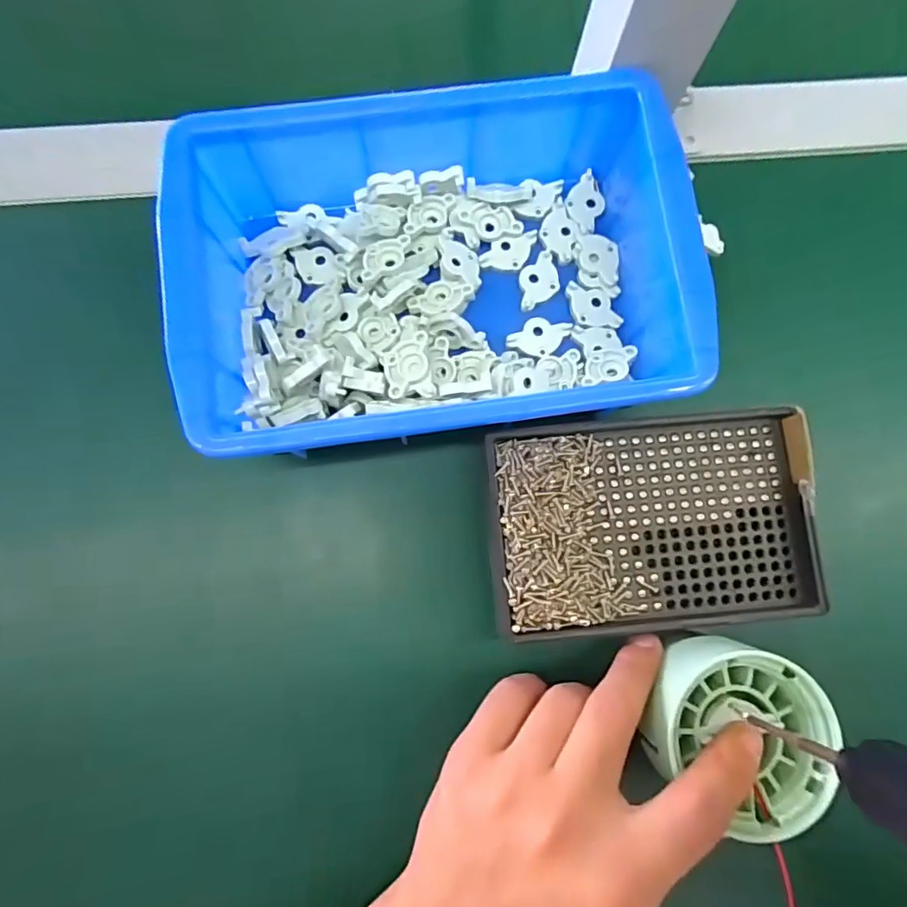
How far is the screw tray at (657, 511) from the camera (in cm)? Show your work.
Edge pixels: (491, 532), (815, 506)
Real size ≈ 14.2 cm
Apparent size = √((815 − 491)² + (532 − 506)²) = 325 px
Focal length ≈ 540 px
Distance = focal length × real size ÷ apparent size = 540 × 14.2 ÷ 325 = 23.6 cm
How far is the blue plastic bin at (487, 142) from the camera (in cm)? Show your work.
Edge pixels: (161, 291), (701, 234)
Real size ≈ 23.2 cm
Apparent size = √((701 − 161)² + (291 − 234)²) = 543 px
Distance = focal length × real size ÷ apparent size = 540 × 23.2 ÷ 543 = 23.1 cm
